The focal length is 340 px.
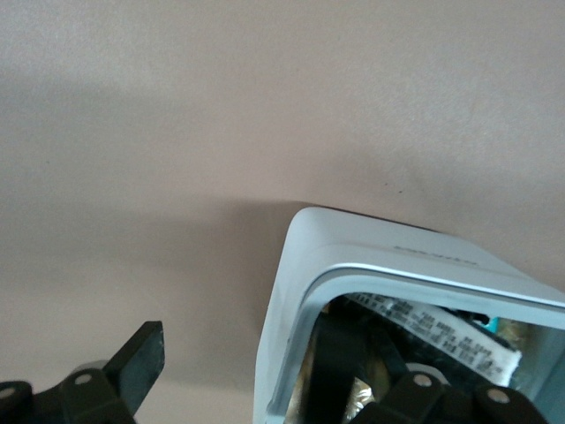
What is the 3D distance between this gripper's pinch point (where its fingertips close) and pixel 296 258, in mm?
46

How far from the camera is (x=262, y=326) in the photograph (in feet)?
0.90

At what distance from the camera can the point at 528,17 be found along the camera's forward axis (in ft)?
0.72

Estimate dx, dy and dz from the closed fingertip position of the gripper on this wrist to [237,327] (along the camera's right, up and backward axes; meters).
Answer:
(-0.027, -0.027, -0.108)

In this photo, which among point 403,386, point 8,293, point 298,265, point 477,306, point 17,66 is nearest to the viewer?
point 403,386

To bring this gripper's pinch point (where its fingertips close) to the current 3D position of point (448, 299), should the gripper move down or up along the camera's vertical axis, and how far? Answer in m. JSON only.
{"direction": "up", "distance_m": 0.029}

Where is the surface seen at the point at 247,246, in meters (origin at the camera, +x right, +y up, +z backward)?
(-0.028, -0.023, -0.253)

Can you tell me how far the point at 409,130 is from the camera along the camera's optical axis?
0.773 ft

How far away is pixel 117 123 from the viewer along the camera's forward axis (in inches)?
8.83

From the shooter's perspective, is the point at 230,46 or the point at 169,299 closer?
the point at 230,46

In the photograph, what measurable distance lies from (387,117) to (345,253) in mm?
127

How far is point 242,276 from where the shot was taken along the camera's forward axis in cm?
26.0

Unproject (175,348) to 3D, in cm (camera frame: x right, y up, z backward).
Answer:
(-8.9, -10.7, -27.5)

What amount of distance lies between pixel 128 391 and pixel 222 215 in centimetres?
14.2

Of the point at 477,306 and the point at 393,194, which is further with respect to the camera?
the point at 393,194

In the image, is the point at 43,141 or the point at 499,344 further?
the point at 43,141

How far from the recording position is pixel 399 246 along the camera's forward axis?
178 mm

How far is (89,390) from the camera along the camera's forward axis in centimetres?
9.9

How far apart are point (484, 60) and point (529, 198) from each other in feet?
0.35

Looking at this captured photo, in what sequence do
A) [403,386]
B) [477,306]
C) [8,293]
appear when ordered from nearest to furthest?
[403,386], [477,306], [8,293]

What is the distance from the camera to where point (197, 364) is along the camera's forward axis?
0.28 meters

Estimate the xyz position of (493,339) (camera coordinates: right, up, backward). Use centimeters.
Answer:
(9.0, -5.4, -14.7)

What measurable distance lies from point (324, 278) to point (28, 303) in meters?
0.25

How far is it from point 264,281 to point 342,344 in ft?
0.43

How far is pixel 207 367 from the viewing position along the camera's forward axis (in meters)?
0.28

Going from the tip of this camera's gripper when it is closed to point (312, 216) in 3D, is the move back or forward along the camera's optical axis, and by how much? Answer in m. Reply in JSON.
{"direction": "forward", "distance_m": 0.048}

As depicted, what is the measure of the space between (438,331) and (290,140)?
147 mm
